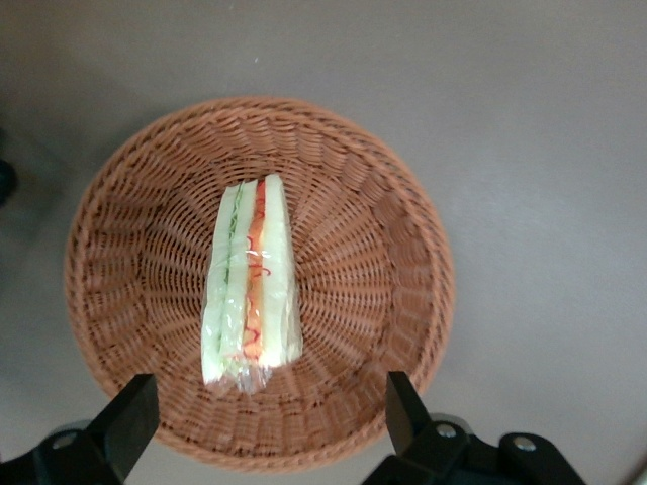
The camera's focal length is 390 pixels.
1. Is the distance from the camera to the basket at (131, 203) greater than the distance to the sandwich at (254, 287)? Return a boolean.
true
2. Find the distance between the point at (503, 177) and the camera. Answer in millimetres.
327 mm
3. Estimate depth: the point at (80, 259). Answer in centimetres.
29 cm
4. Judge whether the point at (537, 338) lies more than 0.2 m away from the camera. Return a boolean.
true
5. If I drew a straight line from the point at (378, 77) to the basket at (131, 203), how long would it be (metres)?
0.22 m
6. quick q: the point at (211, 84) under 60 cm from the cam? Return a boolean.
true
